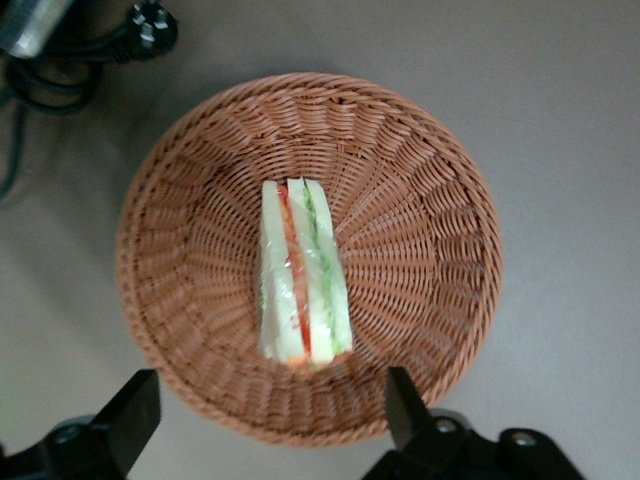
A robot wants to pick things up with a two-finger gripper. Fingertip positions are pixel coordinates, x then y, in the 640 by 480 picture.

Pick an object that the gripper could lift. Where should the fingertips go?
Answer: [[251, 289], [370, 342]]

